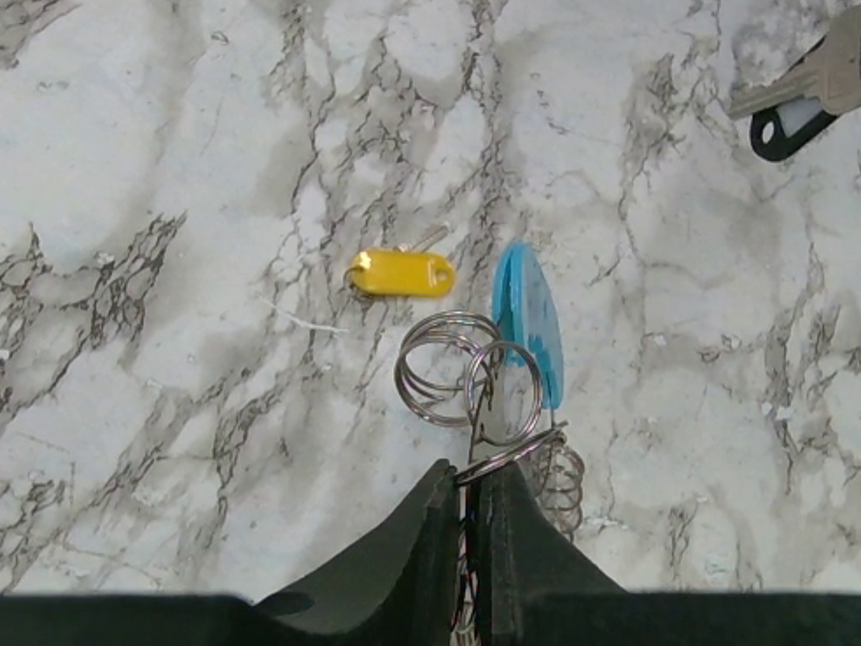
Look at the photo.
Suppose someone mistakenly exchanged the positions of the small yellow key @ (378, 272) and the marble. Would the marble end up on the left or right of the small yellow key @ (378, 272) from this camera's view? right
Suppose the marble stays put and the small yellow key @ (378, 272) is blown away from it. Would the small yellow key @ (378, 272) drift to the right in the photo? yes
If the photo were a map with north at the top, would the marble be north of the small yellow key @ (378, 272)? yes
